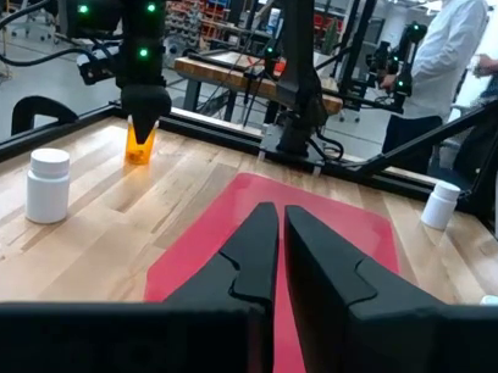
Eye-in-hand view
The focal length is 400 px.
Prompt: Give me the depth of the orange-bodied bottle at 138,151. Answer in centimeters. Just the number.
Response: 60.0

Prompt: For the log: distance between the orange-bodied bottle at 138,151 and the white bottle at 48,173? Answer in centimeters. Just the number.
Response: 21.3

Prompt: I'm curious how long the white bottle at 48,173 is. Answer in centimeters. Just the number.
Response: 7.8

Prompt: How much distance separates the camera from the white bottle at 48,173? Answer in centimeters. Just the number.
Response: 39.1

